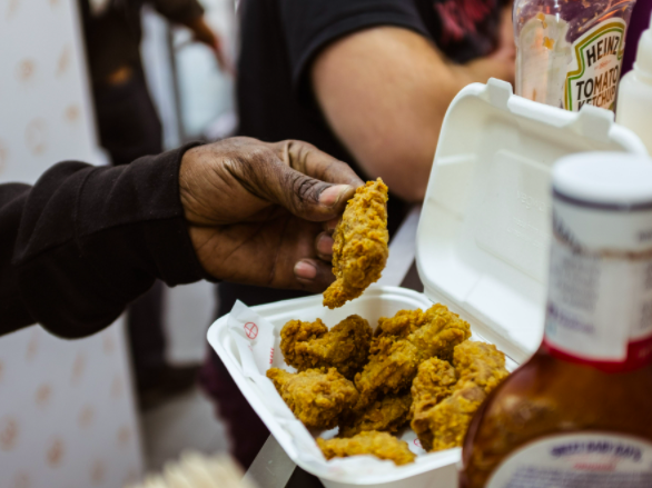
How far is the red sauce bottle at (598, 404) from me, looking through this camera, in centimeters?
That's 42.7 centimeters.
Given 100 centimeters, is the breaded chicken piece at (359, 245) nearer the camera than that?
Yes
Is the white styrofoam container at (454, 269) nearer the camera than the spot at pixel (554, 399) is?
No
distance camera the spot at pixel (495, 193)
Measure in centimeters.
Around 66.7 centimeters.
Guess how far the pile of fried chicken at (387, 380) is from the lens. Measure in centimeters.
It's roughly 63.8 centimeters from the lens.
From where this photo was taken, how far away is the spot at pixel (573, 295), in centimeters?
It's 40.9 centimeters away.
